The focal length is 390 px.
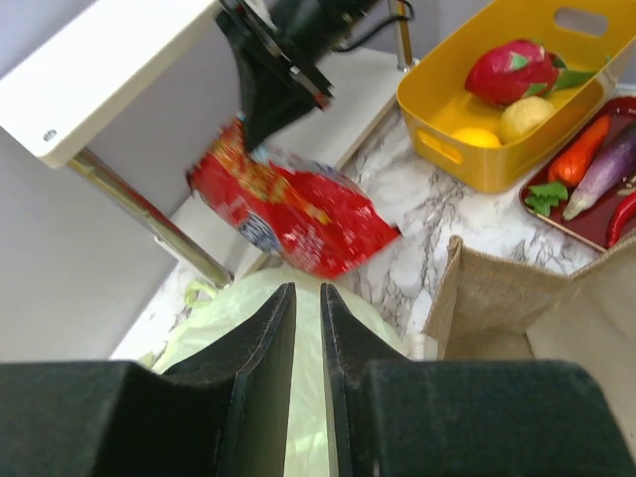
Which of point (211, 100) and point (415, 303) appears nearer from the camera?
point (415, 303)

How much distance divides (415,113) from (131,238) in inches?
19.05

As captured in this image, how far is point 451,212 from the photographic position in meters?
0.563

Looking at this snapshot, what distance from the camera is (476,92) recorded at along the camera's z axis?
607 mm

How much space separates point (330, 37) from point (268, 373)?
0.283m

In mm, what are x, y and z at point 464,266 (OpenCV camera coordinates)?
(100, 16, 268)

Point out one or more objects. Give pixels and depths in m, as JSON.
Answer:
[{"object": "pale green plastic bag", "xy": [229, 318], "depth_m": 0.378}, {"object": "brown paper bag", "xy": [496, 298], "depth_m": 0.294}]

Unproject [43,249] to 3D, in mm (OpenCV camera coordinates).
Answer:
(-361, 9, 501)

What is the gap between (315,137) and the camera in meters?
0.635

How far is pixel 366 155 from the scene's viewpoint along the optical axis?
668mm

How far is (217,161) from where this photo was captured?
399 millimetres

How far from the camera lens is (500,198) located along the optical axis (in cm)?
55.1

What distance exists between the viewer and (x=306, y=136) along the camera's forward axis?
643 millimetres

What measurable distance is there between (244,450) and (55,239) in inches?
22.06

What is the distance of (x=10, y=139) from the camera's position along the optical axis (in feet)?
1.436

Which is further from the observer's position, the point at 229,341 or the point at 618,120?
the point at 618,120

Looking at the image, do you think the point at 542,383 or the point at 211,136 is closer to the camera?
the point at 542,383

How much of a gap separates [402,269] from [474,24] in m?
0.395
